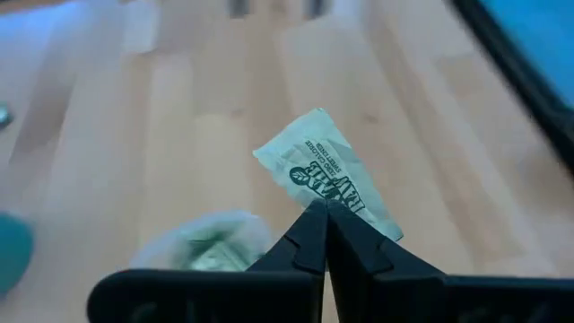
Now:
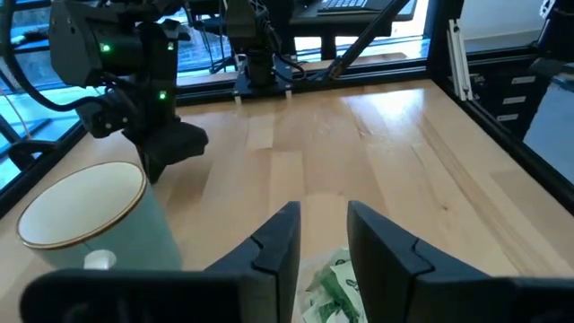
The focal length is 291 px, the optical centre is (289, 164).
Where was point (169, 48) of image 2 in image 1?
moved
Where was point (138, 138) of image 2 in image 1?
moved
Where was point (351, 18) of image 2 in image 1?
out of view
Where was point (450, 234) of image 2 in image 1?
[372, 156]
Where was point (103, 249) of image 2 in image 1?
out of view
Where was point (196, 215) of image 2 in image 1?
[53, 167]
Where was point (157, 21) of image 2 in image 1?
out of view
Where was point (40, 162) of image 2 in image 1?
out of view
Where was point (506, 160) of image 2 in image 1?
[458, 35]
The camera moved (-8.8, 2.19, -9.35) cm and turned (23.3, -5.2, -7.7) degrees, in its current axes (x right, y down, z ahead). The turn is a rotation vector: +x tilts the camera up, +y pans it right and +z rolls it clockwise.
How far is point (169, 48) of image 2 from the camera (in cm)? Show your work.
In image 1: it moved, so can't triangulate
Estimated depth ~ 33.7 cm
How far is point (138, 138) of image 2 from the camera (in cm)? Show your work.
In image 1: it moved, so can't triangulate
Estimated depth ~ 36.0 cm
